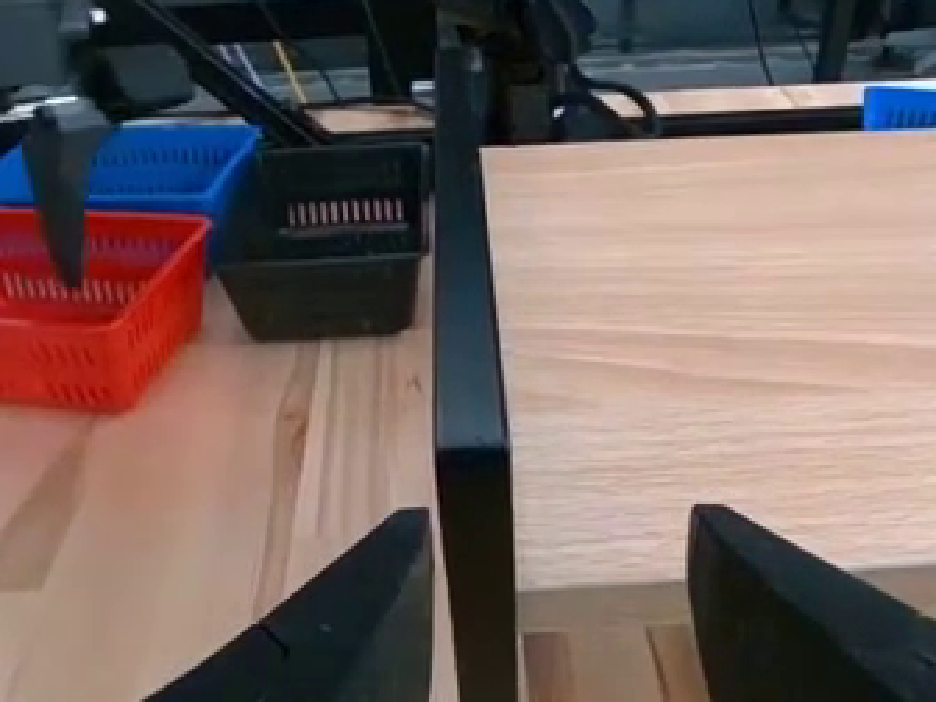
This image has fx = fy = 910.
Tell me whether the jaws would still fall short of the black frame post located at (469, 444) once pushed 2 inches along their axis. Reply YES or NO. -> NO
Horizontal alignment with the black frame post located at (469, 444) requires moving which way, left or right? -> left
